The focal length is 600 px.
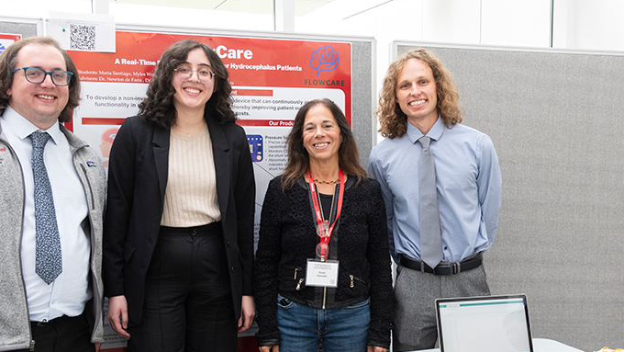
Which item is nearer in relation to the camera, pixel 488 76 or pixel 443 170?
pixel 443 170

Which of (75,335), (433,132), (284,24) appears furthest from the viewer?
(284,24)

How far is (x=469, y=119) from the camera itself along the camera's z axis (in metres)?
2.80

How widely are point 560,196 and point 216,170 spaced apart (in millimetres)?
1739

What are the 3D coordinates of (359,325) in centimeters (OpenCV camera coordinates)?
(18, 56, 219)

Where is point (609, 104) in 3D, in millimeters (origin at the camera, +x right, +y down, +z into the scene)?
(1506, -362, 2953)

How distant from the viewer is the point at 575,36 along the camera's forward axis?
436 centimetres

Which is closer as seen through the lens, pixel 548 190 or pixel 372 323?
pixel 372 323

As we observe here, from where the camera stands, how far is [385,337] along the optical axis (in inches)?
87.0

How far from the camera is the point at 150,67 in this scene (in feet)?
8.27

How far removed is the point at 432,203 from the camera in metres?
2.27

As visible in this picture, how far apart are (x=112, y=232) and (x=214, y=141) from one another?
483mm

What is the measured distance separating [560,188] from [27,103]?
236 centimetres

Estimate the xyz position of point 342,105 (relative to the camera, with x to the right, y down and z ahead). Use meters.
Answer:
(0.14, -0.32, 2.75)

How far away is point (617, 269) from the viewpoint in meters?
2.98

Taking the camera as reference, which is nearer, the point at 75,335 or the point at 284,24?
the point at 75,335

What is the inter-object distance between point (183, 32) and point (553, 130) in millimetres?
1804

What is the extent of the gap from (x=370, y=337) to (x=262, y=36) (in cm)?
136

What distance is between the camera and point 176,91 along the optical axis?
2.22 meters

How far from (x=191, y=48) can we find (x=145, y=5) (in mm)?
1621

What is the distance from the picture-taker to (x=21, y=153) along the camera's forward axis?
193 centimetres

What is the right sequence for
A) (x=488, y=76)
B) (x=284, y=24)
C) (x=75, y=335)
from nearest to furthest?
1. (x=75, y=335)
2. (x=488, y=76)
3. (x=284, y=24)

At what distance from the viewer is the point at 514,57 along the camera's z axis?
9.35ft
